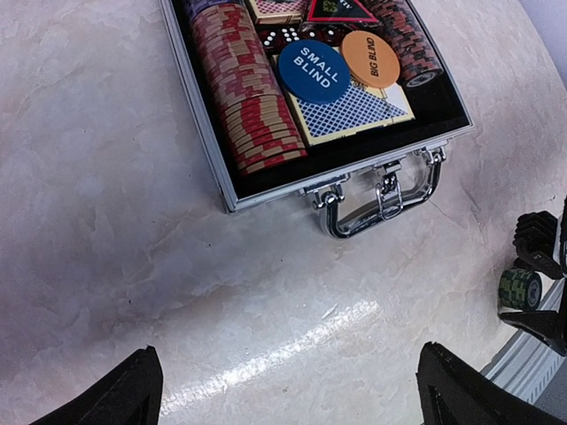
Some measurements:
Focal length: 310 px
**pointing line of jaws within 2in of the blue-backed deck**
no

**Compute the left/right, up/down and forward/back components of the move to the orange BIG BLIND disc at (x=370, y=58), in the hand frame. Measure in inches. A rough figure will do.**
right: 2in, up: 4in and forward: 6in

**Would the gripper still be short of the blue-backed deck after advancing 10in in the direction it points?**
no

**Right or left: which way to slide the gripper toward the blue SMALL BLIND disc at (x=314, y=71)?**
right

**Would a 7.7in advance of the TCP along its approach vector fall short of the blue SMALL BLIND disc at (x=314, y=71)?**
no

